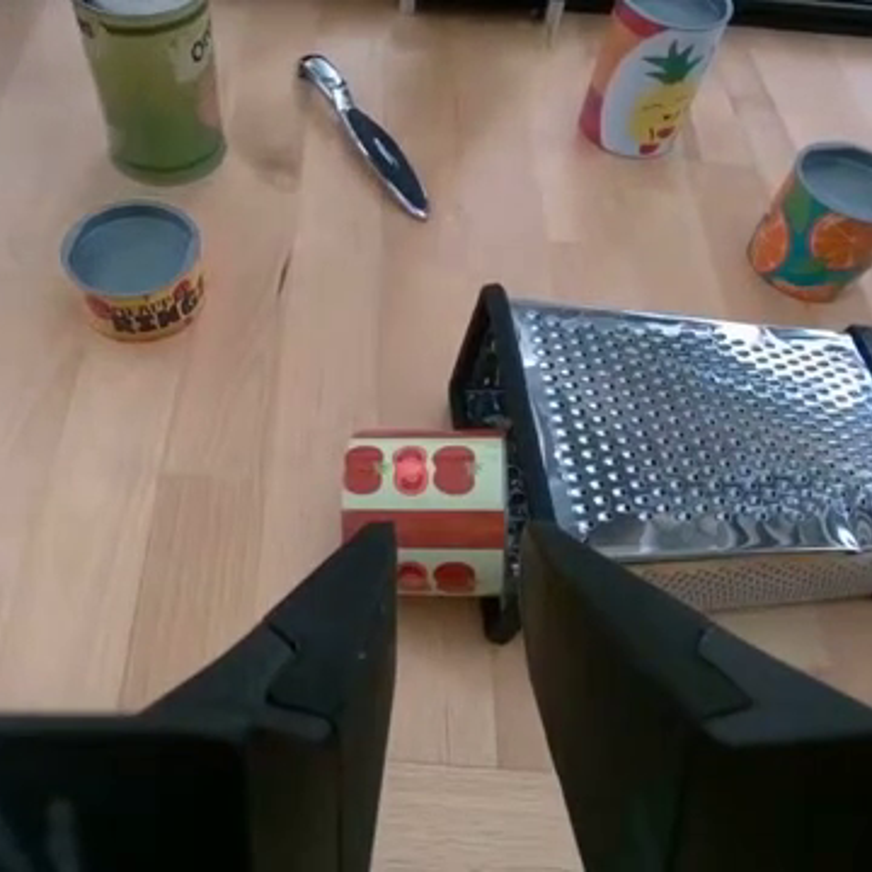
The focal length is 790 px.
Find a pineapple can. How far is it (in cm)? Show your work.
Position in the image: (626, 117)
Edges: (599, 53), (695, 85)
Apparent span = sqrt((695 - 599)**2 + (85 - 53)**2) = 101 px
Physical span ~ 5.8 cm
Distance from the camera = focal length * physical span / apparent span = 790 * 5.8 / 101 = 45.4 cm
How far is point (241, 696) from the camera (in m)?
0.060
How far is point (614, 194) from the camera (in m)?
0.468
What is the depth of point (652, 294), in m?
0.427
